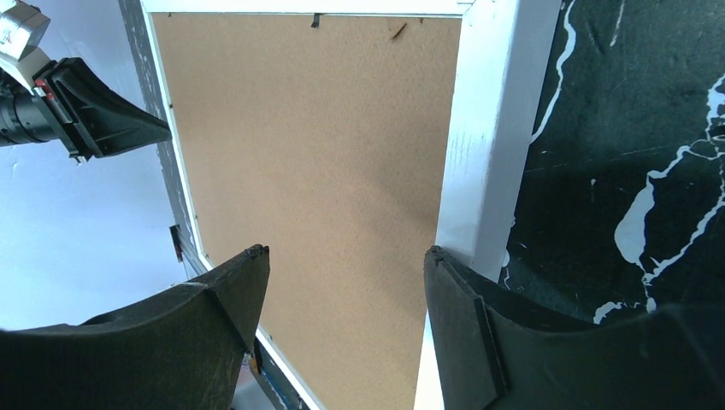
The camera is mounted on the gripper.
Q: between point (558, 62) and point (5, 171) which is further from camera
Answer in a sentence.
A: Ranking point (558, 62) and point (5, 171) by depth, the farther comes out as point (5, 171).
Q: Would you say point (22, 20) or point (398, 183) is farther from the camera? Answer in a sentence.
A: Between point (22, 20) and point (398, 183), the object deeper in the scene is point (22, 20).
Q: Check which of point (660, 90) and point (252, 391) is farther from the camera. Answer in a sentence.
A: For point (660, 90) versus point (252, 391), the deeper object is point (252, 391).
Q: distance camera point (36, 108)
Answer in a sentence.
A: Relative to the camera, point (36, 108) sits at a depth of 0.380 metres.
